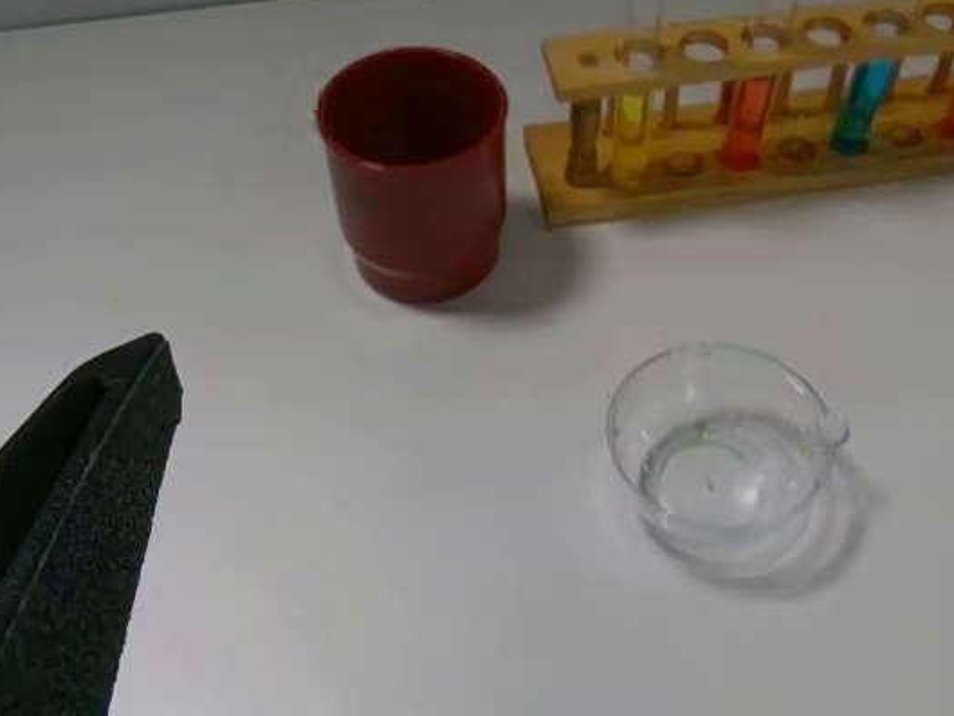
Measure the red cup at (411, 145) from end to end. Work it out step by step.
True size ≈ 11.1 cm
Edges: (411, 47), (411, 302)
Size in the image = 302 - 47 = 255 px
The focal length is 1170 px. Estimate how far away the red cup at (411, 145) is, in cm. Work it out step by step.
Distance from the camera = focal length × true size / size in the image = 1170 × 11.1 / 255 = 50.9 cm
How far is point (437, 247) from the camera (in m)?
0.51
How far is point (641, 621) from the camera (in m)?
0.44
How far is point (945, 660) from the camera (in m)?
0.42
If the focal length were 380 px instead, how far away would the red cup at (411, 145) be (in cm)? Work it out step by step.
Distance from the camera = focal length × true size / size in the image = 380 × 11.1 / 255 = 16.5 cm
